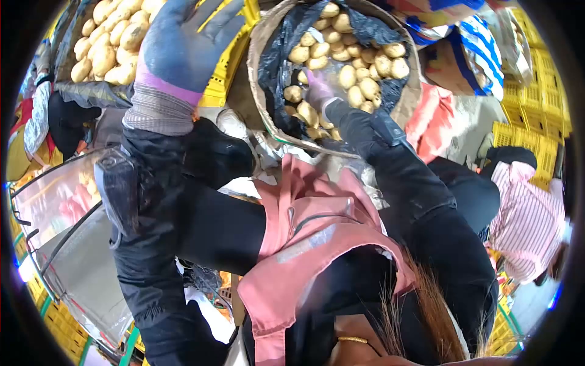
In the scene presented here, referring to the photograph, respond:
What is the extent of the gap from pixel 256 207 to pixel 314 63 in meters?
0.497

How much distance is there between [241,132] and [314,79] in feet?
0.965

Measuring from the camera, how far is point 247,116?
0.654m

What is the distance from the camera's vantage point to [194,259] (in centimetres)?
28.7

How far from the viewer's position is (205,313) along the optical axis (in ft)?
1.635

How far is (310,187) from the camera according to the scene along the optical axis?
0.700 meters

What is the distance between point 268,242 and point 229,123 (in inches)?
16.73

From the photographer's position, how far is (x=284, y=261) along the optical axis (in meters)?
0.267

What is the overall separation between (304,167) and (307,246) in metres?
0.448

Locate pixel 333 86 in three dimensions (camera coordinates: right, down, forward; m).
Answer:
(0.144, -0.337, 0.604)

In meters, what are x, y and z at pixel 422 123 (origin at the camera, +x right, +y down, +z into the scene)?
(0.339, -0.147, 0.386)

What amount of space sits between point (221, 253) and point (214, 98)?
0.464 metres

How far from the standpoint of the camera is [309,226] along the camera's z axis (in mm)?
378

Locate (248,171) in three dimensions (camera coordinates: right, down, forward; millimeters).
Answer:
(-147, -27, 599)

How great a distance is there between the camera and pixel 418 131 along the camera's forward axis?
0.385m

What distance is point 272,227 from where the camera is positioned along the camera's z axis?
15.26 inches

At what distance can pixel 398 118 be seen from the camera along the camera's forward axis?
47.9 centimetres

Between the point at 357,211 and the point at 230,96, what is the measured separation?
1.902 feet
